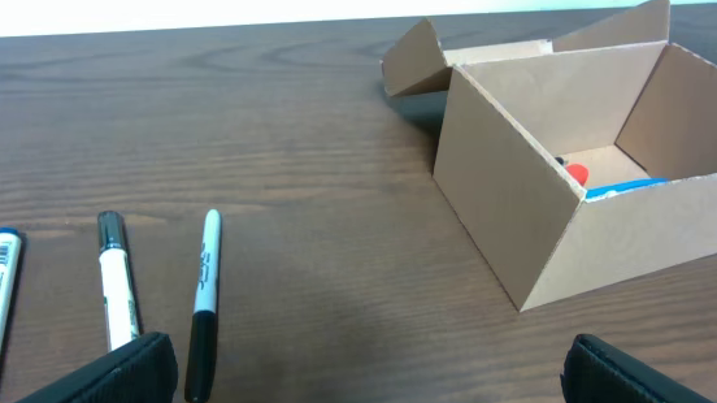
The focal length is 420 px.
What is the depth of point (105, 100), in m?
0.414
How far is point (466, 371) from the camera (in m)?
0.235
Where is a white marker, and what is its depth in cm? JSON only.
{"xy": [203, 328], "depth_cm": 23.6}
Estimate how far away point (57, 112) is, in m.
0.396
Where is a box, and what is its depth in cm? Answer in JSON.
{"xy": [630, 108], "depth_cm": 36.3}
